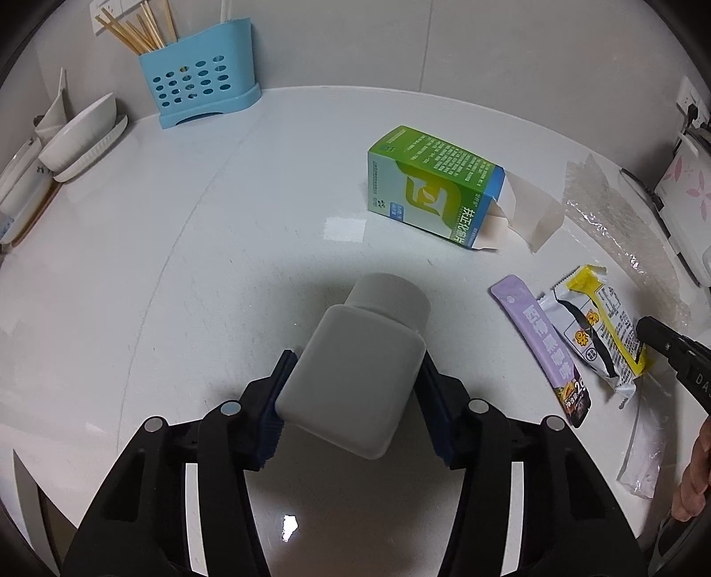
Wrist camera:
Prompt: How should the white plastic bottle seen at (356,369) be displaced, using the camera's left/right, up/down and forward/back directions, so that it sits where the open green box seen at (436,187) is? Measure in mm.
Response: 43 right, 79 up, 47 forward

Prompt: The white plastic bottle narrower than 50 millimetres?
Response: yes

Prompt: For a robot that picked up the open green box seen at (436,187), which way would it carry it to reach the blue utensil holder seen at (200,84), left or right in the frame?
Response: left

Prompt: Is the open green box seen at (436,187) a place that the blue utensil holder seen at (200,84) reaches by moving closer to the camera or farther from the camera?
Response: closer

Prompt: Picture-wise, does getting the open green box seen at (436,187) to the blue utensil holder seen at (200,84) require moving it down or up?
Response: up

